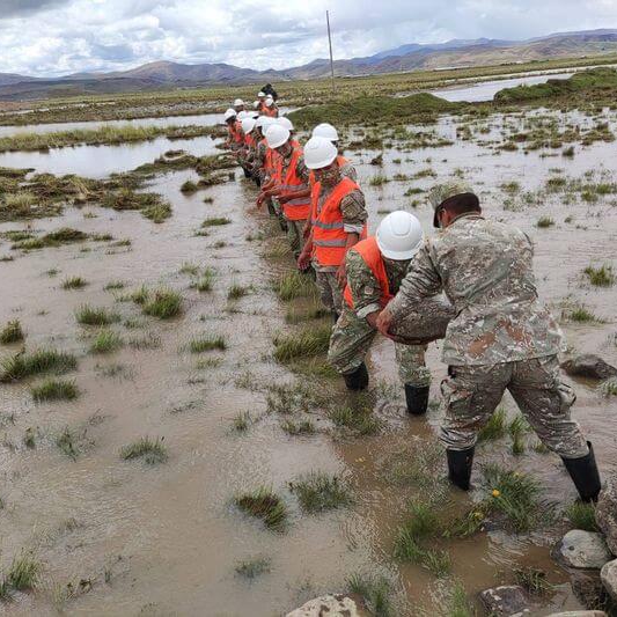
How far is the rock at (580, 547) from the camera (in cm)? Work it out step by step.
Edges: (557, 552), (610, 552)
Real span ≈ 30.4 cm
Apparent span = 610 − 557 = 53 px
Focal length ≈ 570 px
Distance from the camera = focal length × real span / apparent span = 570 × 30.4 / 53 = 326.9 cm
